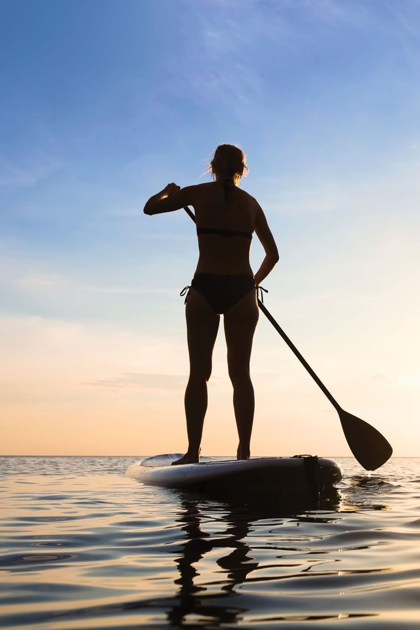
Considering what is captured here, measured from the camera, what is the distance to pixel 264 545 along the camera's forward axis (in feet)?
8.35

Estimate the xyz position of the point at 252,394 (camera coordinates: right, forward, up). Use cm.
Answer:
(35, 488, -66)

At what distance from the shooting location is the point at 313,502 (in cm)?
406

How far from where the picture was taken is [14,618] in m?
1.59

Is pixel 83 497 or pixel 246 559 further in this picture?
pixel 83 497

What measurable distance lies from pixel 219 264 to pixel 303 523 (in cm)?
232

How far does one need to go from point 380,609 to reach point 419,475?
855 cm

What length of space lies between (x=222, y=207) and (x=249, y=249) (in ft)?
1.39

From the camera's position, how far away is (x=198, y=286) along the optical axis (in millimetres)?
4906

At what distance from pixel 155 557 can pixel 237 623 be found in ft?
3.14

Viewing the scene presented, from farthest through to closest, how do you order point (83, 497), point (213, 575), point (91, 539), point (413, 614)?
point (83, 497)
point (91, 539)
point (213, 575)
point (413, 614)

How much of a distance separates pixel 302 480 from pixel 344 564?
1891mm

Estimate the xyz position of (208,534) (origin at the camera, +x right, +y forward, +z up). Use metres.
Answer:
(-0.01, 2.84, -1.06)

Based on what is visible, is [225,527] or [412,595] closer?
[412,595]

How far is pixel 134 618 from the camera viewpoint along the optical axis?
5.09ft

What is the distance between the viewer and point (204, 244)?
16.1 ft

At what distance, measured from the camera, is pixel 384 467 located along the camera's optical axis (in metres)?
14.8

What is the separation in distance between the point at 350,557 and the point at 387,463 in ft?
66.8

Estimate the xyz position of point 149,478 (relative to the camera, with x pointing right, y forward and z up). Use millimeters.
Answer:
(-614, 6020, -1667)

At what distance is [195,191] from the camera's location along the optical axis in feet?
16.3

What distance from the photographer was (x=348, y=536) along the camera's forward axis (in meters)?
2.81

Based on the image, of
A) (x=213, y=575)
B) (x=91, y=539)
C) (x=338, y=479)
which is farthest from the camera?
(x=338, y=479)

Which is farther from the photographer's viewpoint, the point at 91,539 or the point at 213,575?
the point at 91,539
